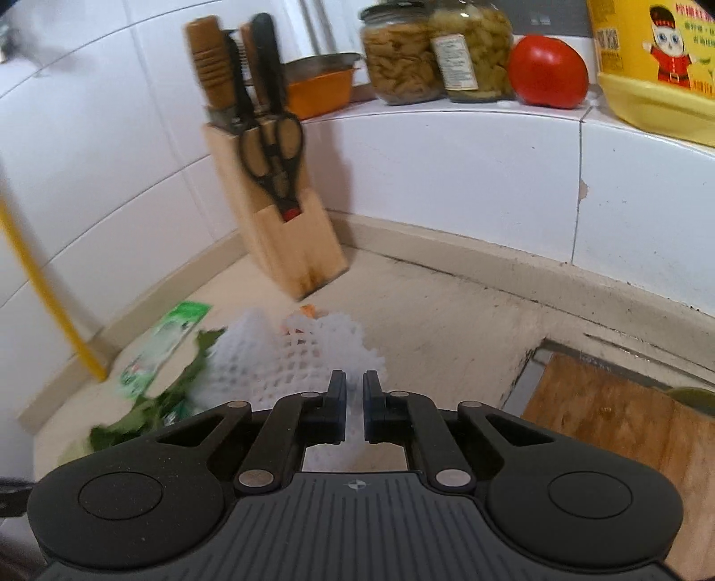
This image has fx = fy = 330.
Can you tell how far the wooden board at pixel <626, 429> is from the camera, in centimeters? about 14.5 centimeters
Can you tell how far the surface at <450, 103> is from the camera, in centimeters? about 26.9 centimeters
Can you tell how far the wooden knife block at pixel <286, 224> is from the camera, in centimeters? about 34.0 centimeters
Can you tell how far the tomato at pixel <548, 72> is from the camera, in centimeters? about 17.8 centimeters
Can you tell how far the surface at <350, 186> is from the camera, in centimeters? about 39.2 centimeters
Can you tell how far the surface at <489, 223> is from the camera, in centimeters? about 29.1 centimeters
